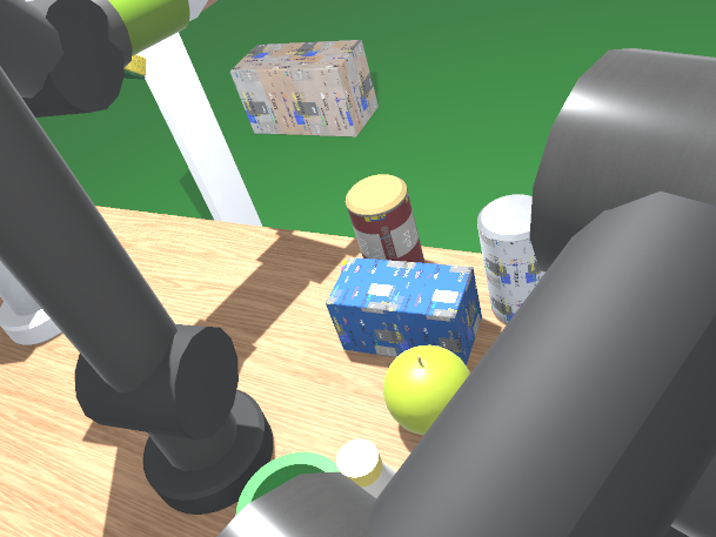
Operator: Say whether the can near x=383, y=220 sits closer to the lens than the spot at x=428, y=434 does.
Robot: Nope.
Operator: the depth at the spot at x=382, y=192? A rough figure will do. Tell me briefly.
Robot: The spot at x=382, y=192 sits about 71 cm away.
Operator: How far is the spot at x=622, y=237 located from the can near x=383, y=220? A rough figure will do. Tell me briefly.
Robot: Around 46 cm.
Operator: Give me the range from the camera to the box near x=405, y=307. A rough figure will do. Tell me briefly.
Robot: Around 65 cm.
